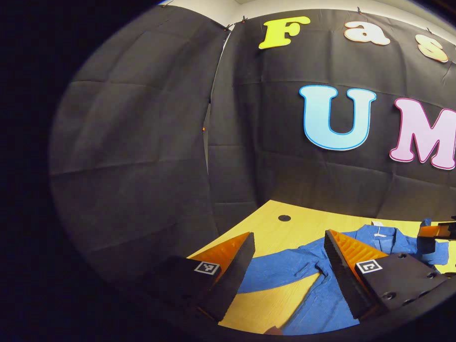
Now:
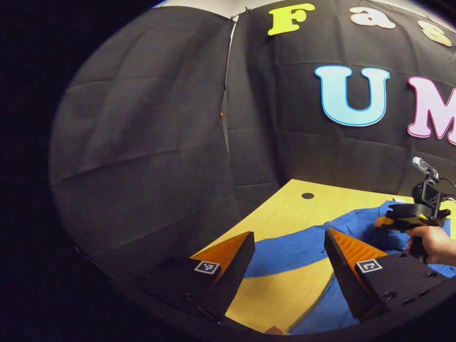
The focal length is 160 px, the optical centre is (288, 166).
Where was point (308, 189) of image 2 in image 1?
[285, 211]
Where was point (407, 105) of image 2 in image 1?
[391, 128]
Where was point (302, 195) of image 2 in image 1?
[279, 217]
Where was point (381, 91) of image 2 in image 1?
[365, 114]
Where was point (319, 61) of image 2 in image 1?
[305, 80]
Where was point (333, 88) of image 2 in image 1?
[316, 109]
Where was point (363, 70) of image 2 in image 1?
[349, 91]
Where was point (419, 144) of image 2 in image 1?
[400, 169]
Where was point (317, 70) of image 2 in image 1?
[302, 90]
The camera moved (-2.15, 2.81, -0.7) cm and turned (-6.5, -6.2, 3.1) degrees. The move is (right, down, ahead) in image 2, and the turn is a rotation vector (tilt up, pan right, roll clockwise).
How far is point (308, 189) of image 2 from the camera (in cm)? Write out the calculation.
In image 1: (285, 211)
Lens distortion: too large to triangulate
Depth by eye ≈ 72.9 cm
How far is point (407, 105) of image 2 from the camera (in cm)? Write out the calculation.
In image 1: (391, 128)
Lens distortion: too large to triangulate
Depth by eye ≈ 47.2 cm
